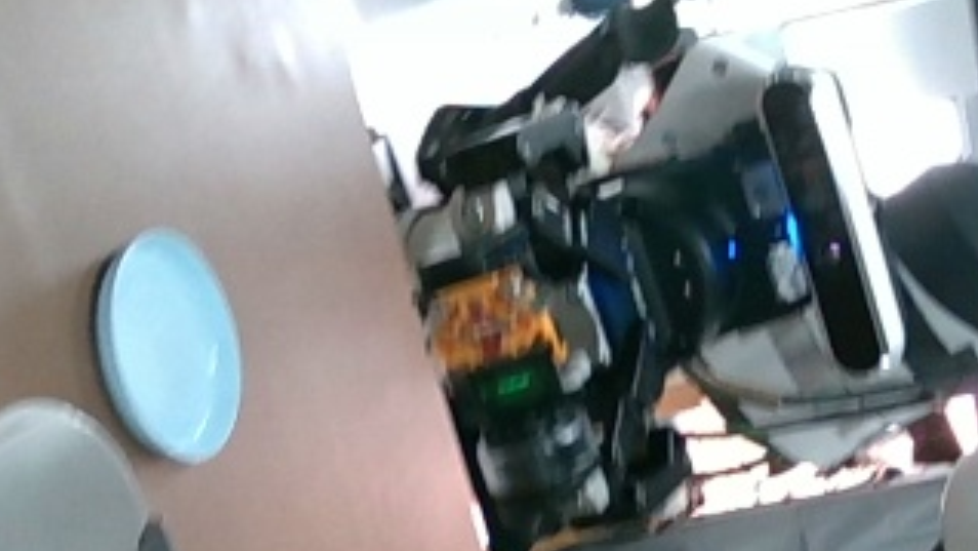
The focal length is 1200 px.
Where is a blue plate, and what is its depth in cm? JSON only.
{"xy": [167, 337], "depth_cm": 93.0}
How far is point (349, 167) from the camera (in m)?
1.452
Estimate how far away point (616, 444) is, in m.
0.442
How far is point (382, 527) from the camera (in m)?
1.317
